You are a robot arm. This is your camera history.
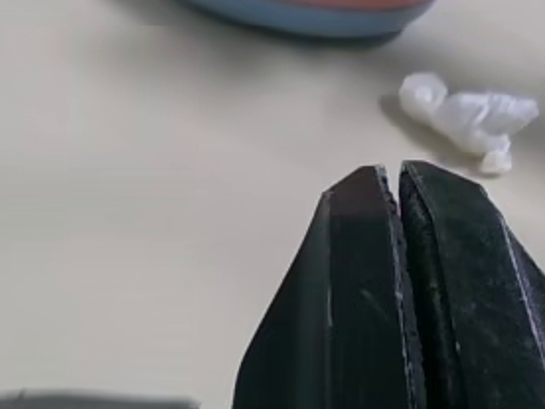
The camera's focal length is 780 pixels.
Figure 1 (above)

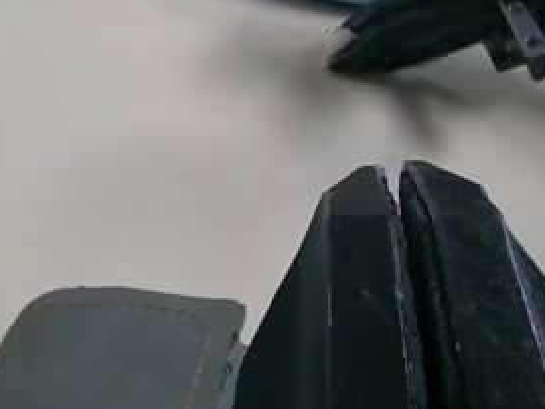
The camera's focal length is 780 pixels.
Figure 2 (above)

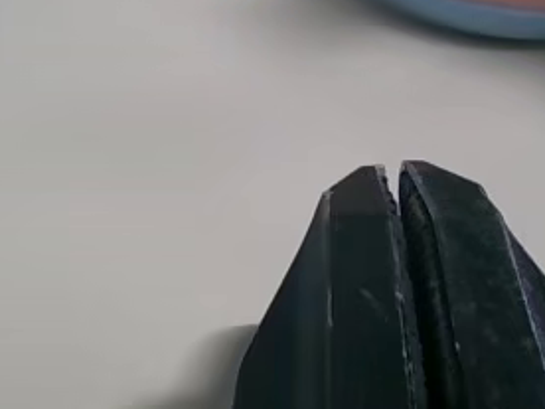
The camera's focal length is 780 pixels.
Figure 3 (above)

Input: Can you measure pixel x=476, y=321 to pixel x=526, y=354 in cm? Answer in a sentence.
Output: A straight line from pixel x=476, y=321 to pixel x=526, y=354 would be 0.5 cm long.
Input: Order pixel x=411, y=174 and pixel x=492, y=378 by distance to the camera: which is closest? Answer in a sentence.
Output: Pixel x=411, y=174 and pixel x=492, y=378 differ in depth, and the closer of them is pixel x=492, y=378.
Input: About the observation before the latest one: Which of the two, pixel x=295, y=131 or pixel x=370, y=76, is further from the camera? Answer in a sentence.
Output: Between pixel x=295, y=131 and pixel x=370, y=76, the one lying at greater depth is pixel x=370, y=76.
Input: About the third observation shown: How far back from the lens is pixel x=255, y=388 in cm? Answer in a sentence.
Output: Looking through the camera, pixel x=255, y=388 is about 6.6 cm away.
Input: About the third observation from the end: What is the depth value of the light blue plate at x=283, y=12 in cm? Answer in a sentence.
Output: The light blue plate at x=283, y=12 has a depth from the camera of 39.2 cm.
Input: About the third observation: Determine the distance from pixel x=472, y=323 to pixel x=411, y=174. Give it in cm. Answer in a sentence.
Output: From pixel x=472, y=323 to pixel x=411, y=174 it is 2.4 cm.
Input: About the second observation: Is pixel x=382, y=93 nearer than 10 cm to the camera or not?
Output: No.
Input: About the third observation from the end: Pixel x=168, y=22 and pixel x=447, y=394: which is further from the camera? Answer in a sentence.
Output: Of pixel x=168, y=22 and pixel x=447, y=394, the more remote from the camera is pixel x=168, y=22.
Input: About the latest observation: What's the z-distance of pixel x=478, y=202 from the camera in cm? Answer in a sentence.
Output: The distance between the lens and pixel x=478, y=202 is 8.1 cm.
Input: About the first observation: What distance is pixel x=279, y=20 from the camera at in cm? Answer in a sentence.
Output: Pixel x=279, y=20 sits 39.7 cm from the camera.
